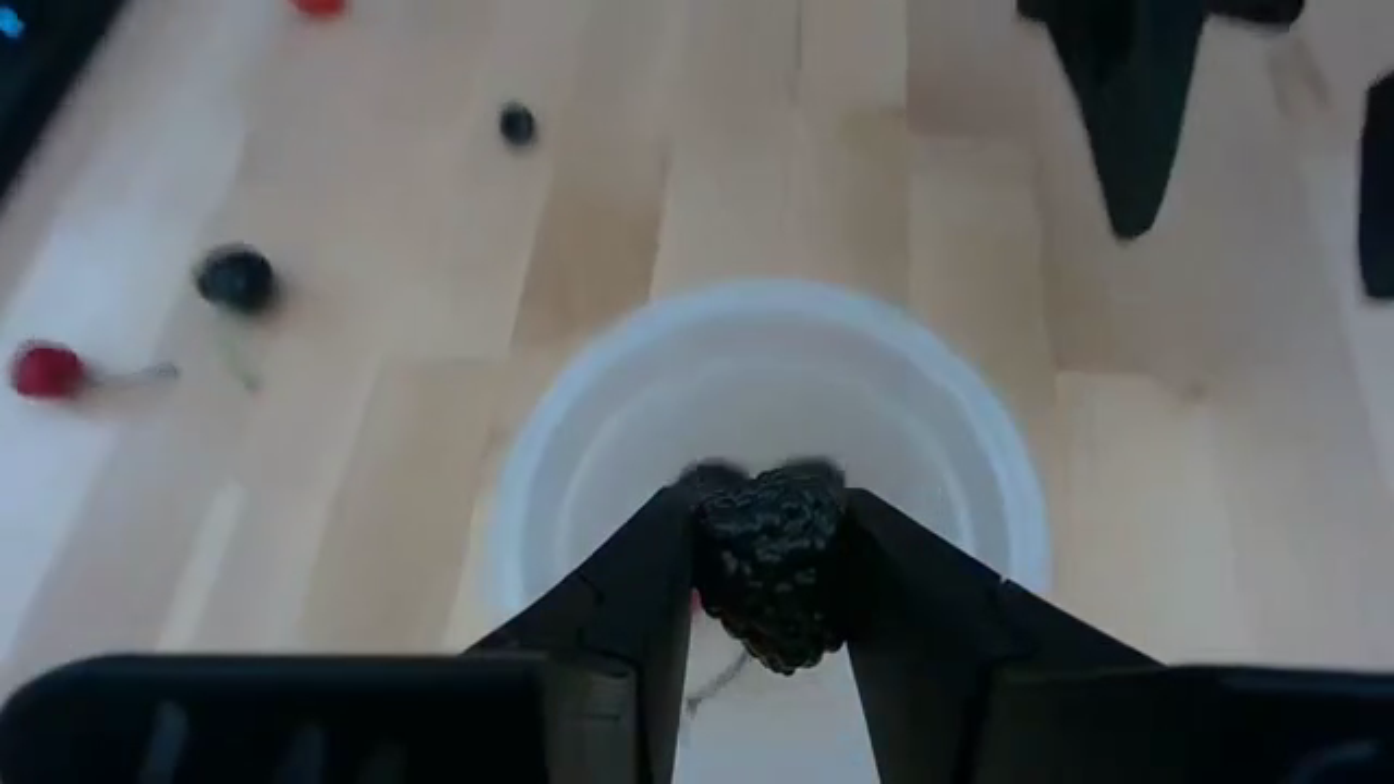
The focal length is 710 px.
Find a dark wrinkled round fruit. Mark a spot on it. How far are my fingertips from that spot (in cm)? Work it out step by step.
Where the fingertips would meet: pixel (768, 522), depth ≈ 11.0 cm
Dark wrinkled round fruit: pixel (767, 519), depth ≈ 9.2 cm
Ahead = object depth - fingertip depth = 9.2 - 11.0 = -1.8 cm
Right of the fingertips ≈ -0.2 cm
Down from the fingertips ≈ -0.3 cm
Total distance = √(ahead² + right² + down²) = √((-1.8)² + (-0.2)² + (-0.3)²) = 1.8 cm
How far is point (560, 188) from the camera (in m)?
0.279
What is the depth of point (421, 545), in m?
0.225
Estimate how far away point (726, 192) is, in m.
0.272
